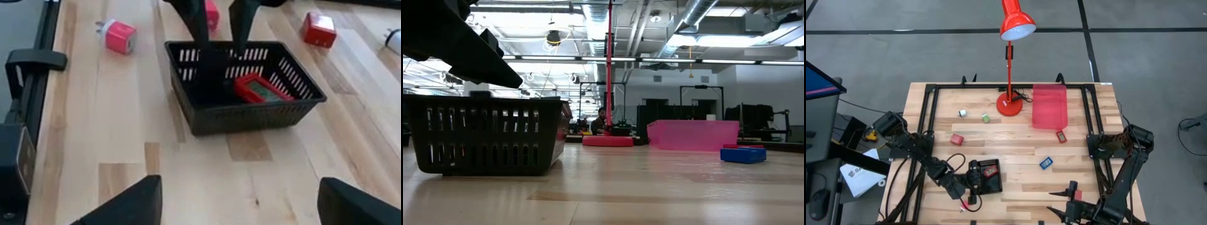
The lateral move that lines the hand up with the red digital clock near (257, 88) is 4.8 centimeters to the right.
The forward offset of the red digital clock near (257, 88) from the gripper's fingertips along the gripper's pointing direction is 31.4 centimeters.
